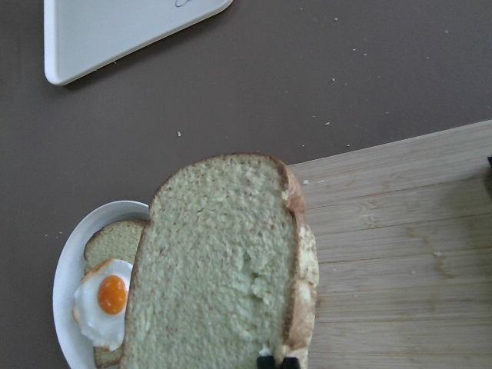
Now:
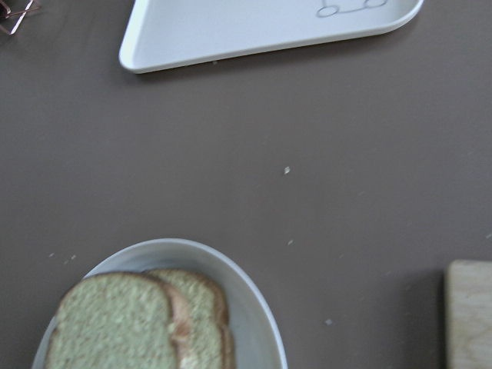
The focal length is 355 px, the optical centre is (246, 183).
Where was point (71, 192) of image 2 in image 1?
[45, 189]
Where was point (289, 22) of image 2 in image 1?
[158, 16]
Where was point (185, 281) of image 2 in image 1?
[128, 226]
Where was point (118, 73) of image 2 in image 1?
[51, 88]
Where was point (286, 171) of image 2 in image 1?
[179, 134]
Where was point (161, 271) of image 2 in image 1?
[113, 225]
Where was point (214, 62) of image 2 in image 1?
[114, 62]
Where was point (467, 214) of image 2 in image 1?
[286, 134]
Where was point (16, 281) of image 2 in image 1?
[29, 260]
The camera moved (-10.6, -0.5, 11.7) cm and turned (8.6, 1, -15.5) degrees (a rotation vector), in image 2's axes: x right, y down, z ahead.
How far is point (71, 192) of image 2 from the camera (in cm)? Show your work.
Same point in image 1: (45, 189)
Lens distortion: small
Without the rotation = (45, 189) rotated by (-8.6, -1, 15.5) degrees = (35, 187)
Parallax in x = 35 − 71 = -36 px
Pixels from centre = 35 − 246 = -211 px
Depth = (focal length × move right − pixels from centre × move ahead) / parallax = (355 × (-10.6) − (-211) × 11.7) / (-36) = (-3763 − (-2468.7)) / (-36) = -1294.3 / (-36) = 36.0 cm
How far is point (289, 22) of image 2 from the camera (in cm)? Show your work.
Same point in image 1: (158, 16)
Lens distortion: small
Without the rotation = (158, 16) rotated by (-8.6, -1, 15.5) degrees = (195, 59)
Parallax in x = 195 − 289 = -94 px
Pixels from centre = 195 − 246 = -51 px
Depth = (focal length × move right − pixels from centre × move ahead) / parallax = (355 × (-10.6) − (-51) × 11.7) / (-94) = (-3763 − (-596.7)) / (-94) = -3166.3 / (-94) = 33.7 cm
